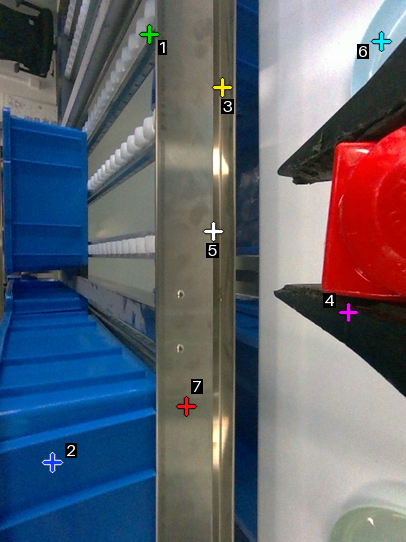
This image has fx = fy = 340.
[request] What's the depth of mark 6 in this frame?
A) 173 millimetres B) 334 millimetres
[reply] B)
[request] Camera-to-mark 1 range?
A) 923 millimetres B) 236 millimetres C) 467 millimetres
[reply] C)
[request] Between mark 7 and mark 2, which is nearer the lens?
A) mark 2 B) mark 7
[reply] A)
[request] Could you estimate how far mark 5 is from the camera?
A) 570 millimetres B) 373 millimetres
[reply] B)
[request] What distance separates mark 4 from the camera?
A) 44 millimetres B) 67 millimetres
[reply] B)
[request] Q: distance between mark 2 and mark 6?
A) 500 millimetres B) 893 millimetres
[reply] A)
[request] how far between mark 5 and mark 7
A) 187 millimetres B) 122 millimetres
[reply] A)
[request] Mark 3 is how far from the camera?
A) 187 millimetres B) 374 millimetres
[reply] B)
